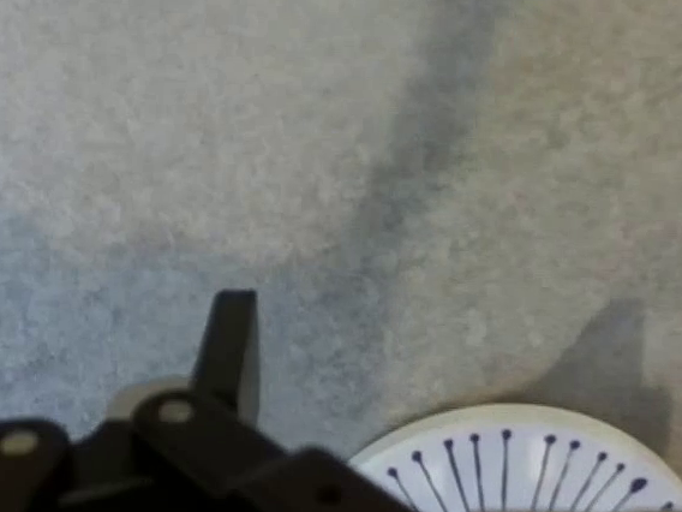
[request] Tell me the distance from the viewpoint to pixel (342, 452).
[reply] It's about 19.6 centimetres away.
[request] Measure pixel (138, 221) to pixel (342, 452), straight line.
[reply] Best guess: 6.8 centimetres.
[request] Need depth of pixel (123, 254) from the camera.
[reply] Roughly 18.0 centimetres.
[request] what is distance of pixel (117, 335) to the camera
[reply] I'd say 18.6 centimetres.
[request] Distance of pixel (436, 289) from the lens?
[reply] The depth is 18.6 centimetres.
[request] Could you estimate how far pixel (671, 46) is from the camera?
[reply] That's 17.3 centimetres.
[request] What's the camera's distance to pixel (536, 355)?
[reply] The camera is 19.1 centimetres from pixel (536, 355).
